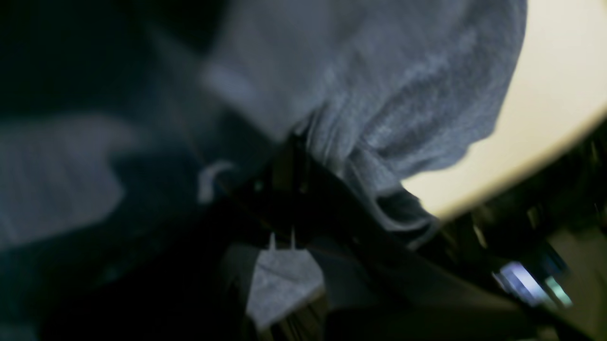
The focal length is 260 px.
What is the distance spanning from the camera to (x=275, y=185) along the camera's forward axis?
94 mm

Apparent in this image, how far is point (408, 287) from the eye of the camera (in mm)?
51
